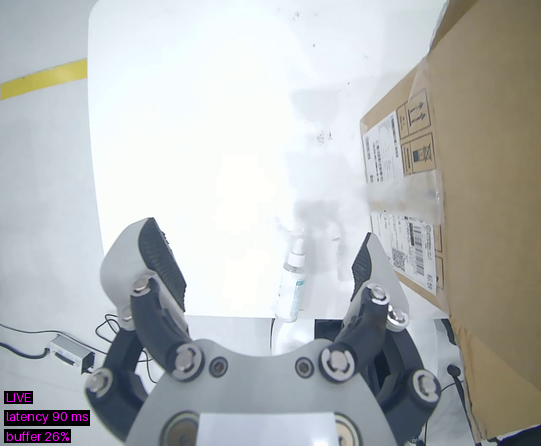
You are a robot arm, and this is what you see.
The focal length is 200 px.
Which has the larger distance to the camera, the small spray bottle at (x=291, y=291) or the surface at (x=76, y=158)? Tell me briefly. The surface at (x=76, y=158).
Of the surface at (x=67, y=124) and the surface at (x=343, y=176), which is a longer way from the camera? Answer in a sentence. The surface at (x=67, y=124) is further away.
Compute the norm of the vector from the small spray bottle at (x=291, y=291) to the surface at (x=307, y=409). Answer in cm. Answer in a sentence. My estimate is 27.9 centimetres.
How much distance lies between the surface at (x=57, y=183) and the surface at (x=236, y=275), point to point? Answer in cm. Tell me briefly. Around 127.4 centimetres.
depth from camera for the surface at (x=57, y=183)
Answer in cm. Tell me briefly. Somewhere near 100.8 centimetres.
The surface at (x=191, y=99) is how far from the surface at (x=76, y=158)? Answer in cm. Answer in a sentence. I'd say 108.7 centimetres.
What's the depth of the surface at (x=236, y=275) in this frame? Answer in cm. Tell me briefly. 36.1 centimetres, roughly.
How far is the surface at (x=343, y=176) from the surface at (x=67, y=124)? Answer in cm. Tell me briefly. Straight line: 137.3 centimetres.
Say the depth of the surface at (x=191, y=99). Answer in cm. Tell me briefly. Looks like 31.9 centimetres.
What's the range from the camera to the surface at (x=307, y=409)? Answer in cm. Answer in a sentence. Its depth is about 4.9 centimetres.
